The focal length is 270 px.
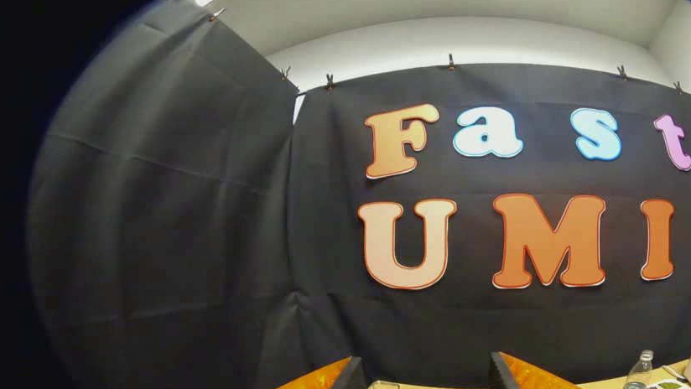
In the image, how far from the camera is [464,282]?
0.63 metres

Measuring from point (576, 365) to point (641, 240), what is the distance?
48.8 cm

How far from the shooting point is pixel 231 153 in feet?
2.53

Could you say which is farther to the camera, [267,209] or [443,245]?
[267,209]

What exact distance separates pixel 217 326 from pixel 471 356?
71.1 cm

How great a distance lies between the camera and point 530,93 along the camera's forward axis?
0.70m

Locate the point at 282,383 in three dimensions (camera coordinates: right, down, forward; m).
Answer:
(-0.254, 0.635, 0.632)

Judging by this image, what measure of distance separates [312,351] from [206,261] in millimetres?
489

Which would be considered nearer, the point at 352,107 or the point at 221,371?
the point at 221,371

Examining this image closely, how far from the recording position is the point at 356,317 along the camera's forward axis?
75.8 centimetres

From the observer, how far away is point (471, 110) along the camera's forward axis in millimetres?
780

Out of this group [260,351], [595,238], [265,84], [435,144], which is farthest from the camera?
[265,84]

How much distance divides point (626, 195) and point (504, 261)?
470 millimetres

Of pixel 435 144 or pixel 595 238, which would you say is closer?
pixel 595 238

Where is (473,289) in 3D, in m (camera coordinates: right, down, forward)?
(0.335, 0.286, 0.612)

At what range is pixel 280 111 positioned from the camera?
0.99 meters

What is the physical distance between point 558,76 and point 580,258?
29.71 inches

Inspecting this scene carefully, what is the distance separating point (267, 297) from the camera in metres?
0.75

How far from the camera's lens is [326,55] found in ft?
4.07

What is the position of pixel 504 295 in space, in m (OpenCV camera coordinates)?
(0.412, 0.298, 0.567)

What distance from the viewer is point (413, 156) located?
827mm

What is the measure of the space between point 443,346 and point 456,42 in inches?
52.45

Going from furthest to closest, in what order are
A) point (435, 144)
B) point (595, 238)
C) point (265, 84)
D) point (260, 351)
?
point (265, 84) > point (435, 144) > point (260, 351) > point (595, 238)
